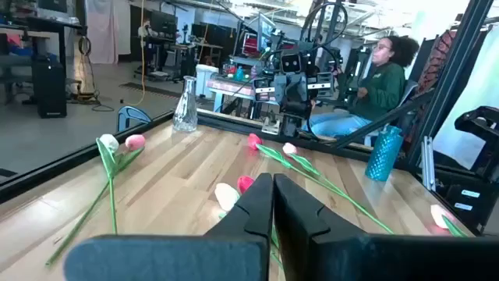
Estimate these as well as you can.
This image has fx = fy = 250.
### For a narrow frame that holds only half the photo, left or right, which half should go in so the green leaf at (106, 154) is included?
left

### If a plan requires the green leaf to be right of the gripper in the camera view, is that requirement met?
no

